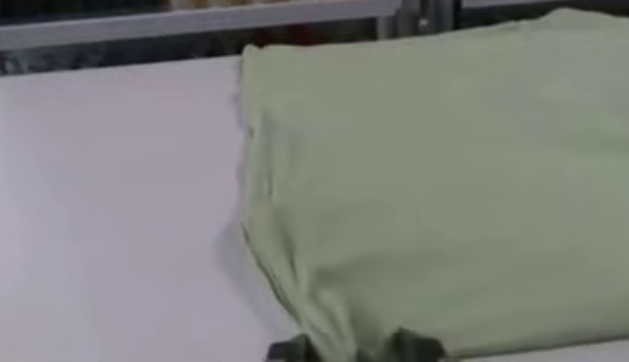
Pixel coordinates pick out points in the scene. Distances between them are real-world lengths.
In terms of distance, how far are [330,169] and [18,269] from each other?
182mm

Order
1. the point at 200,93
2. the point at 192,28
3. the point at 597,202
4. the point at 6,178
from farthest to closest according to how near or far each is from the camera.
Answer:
the point at 192,28
the point at 200,93
the point at 6,178
the point at 597,202

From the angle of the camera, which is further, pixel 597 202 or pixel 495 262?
pixel 597 202

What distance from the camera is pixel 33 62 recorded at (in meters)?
1.233

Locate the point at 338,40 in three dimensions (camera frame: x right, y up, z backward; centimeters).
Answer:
(5.6, 31.9, -131.1)

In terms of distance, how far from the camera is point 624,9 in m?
1.366

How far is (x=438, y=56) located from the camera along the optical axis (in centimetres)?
51.6

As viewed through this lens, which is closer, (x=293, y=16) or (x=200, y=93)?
(x=200, y=93)

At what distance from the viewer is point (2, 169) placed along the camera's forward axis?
1.258ft

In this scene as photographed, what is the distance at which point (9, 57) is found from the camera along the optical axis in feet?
4.147

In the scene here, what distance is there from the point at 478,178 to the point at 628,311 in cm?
11.9

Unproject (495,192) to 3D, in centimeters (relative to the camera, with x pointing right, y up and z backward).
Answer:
(10.5, -0.7, -32.7)

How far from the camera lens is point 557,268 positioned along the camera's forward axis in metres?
0.270

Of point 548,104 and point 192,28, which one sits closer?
point 548,104

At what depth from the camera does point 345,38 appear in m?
1.315

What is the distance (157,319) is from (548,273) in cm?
18.5

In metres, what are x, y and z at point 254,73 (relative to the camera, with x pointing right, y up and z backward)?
(-0.053, 0.094, -0.507)

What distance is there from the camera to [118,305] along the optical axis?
259 millimetres

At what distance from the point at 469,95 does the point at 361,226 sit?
7.54 inches

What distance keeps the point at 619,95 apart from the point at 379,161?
8.19 inches

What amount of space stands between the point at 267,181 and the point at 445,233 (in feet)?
0.371

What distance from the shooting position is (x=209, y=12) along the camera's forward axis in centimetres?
104.6

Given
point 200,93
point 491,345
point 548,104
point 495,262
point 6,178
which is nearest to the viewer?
point 491,345
